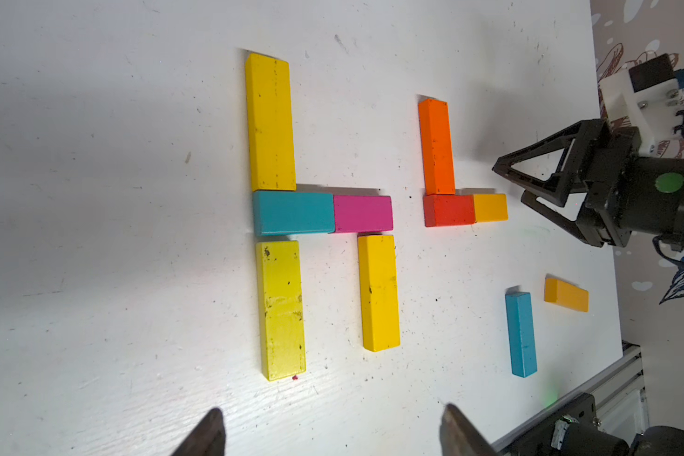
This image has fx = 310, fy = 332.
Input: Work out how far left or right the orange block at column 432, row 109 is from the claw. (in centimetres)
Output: About 10.1cm right, I think.
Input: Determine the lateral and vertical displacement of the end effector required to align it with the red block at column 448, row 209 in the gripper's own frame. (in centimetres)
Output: Go 11.6cm right and 2.4cm down.
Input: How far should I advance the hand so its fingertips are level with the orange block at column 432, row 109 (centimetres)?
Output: About 26.7cm along the axis.
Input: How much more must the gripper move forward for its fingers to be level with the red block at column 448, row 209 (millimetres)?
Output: Around 226mm to go.
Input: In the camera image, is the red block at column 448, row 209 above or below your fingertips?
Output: In the camera image, the red block at column 448, row 209 is above the fingertips.
